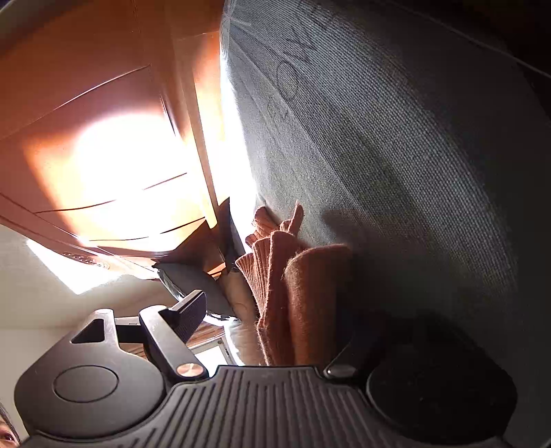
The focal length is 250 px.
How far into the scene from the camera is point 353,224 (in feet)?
0.445

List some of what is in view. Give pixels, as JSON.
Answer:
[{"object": "sweater", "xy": [303, 303]}]

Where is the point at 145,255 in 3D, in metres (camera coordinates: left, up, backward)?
(0.449, -0.071, -0.884)

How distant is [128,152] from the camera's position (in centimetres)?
33.3

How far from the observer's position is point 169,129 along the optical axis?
31.7cm

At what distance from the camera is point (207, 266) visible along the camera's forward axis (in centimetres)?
114.6

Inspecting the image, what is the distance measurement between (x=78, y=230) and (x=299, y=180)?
24.72 inches

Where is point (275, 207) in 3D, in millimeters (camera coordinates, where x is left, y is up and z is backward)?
(-10, 31, -271)

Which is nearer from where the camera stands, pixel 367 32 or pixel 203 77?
pixel 367 32

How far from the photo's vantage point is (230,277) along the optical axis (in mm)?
1038

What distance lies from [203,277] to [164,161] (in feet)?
2.428

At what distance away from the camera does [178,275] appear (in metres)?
1.026

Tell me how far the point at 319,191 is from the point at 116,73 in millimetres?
242

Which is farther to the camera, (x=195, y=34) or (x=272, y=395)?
(x=195, y=34)

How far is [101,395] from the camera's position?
0.040 meters

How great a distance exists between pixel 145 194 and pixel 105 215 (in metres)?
0.124

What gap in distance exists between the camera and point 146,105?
0.261 metres

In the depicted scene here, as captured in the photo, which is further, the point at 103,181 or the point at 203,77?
the point at 103,181
